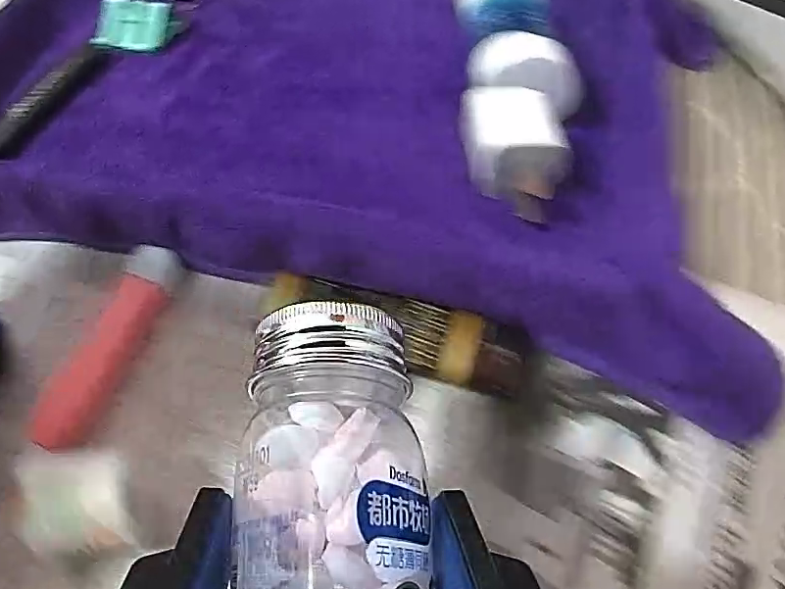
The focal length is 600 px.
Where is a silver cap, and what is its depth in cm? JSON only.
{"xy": [310, 334], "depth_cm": 11.2}
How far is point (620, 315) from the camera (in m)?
0.145
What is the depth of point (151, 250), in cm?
19.9
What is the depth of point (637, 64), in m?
0.188
